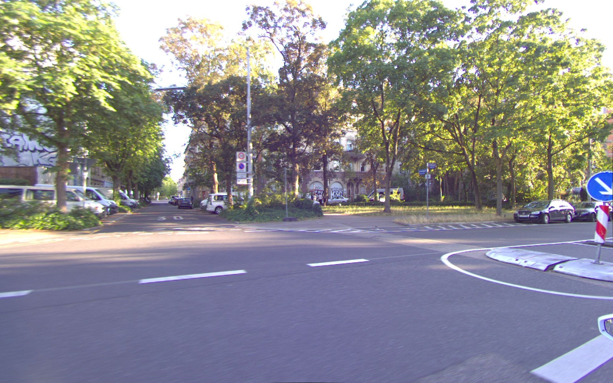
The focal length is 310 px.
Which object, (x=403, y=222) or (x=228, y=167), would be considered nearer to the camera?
(x=403, y=222)

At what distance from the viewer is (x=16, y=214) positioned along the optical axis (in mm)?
13570

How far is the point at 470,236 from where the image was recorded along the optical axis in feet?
39.3

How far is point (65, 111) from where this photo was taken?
13892 mm

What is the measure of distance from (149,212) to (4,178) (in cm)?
1310

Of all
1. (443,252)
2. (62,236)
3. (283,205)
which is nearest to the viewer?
(443,252)

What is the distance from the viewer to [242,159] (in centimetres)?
1916

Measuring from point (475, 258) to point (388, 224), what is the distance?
979 cm

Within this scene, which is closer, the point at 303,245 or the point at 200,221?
the point at 303,245

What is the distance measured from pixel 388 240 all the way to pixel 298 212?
34.3 feet

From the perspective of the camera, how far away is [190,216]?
23540 millimetres

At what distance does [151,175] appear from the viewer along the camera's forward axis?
192ft

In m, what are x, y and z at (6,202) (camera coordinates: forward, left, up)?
(14.17, 13.62, -0.37)

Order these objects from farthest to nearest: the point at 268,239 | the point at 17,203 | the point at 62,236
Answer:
1. the point at 17,203
2. the point at 62,236
3. the point at 268,239

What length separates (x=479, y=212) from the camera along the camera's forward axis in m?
25.9

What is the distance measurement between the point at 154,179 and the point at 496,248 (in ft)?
219

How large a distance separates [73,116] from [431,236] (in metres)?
17.8

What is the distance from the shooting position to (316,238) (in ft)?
37.3

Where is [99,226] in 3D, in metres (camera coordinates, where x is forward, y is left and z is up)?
(15.89, 10.57, -1.59)

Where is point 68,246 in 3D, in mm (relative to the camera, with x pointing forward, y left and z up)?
(9886, 7553, -1586)

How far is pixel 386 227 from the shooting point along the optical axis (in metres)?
15.9

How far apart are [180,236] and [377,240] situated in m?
7.26

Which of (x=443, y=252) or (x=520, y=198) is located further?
(x=520, y=198)
